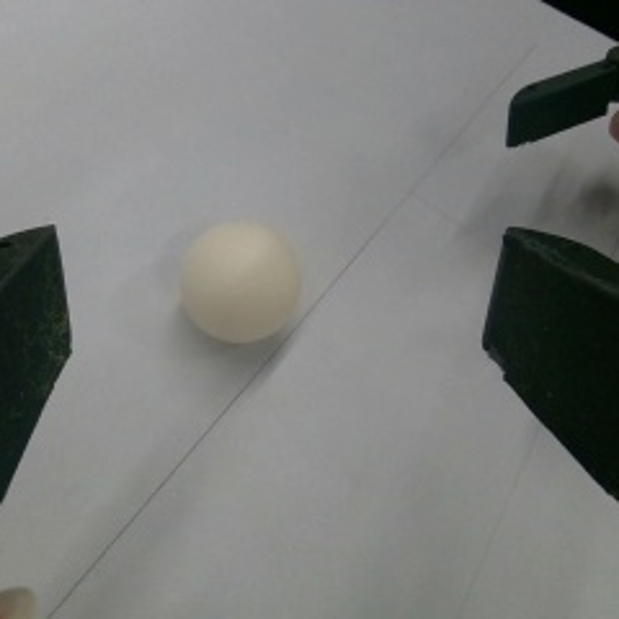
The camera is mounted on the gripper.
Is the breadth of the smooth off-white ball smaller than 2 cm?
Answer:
No.
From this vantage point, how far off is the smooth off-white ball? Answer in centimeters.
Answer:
Roughly 16.8 cm.
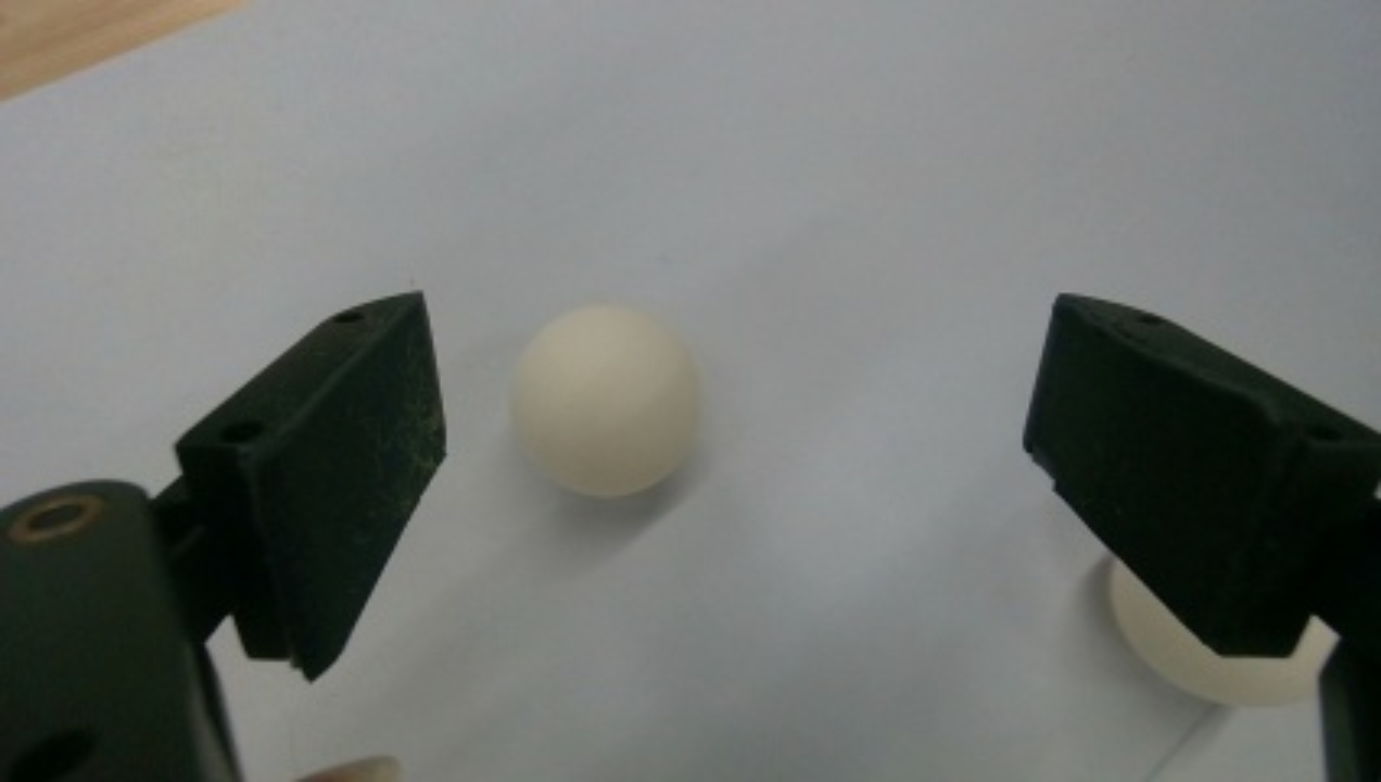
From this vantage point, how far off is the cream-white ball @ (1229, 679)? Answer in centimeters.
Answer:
Roughly 15.1 cm.
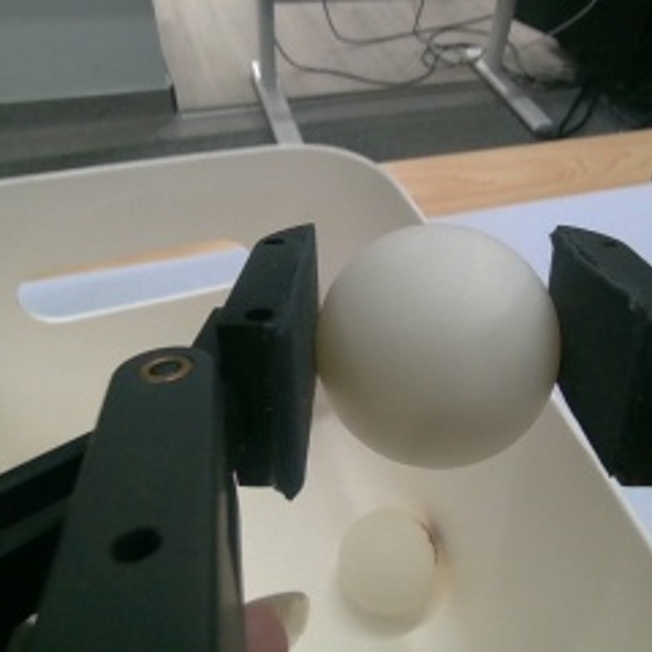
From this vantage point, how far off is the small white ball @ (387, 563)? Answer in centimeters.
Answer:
Roughly 25.6 cm.
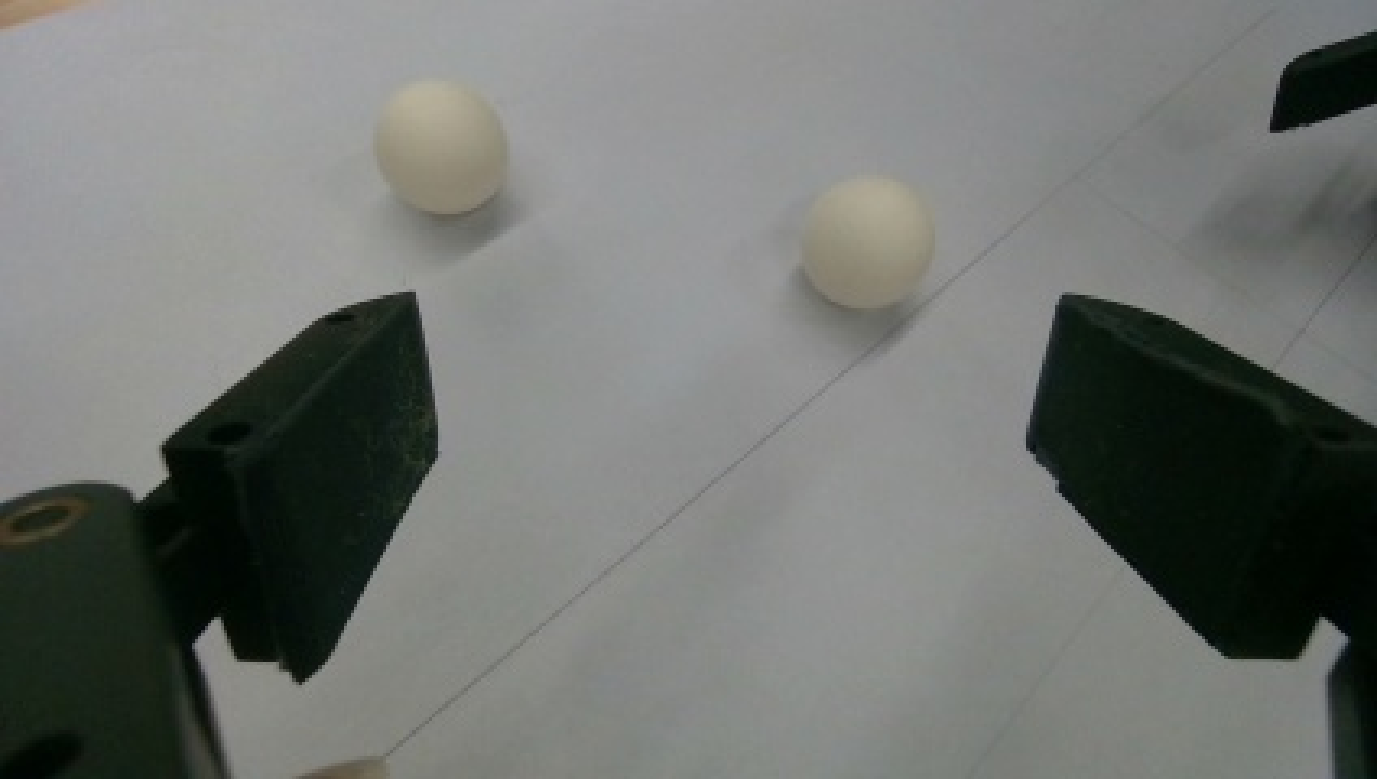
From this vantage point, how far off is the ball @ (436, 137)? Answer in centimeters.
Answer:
Roughly 20.5 cm.
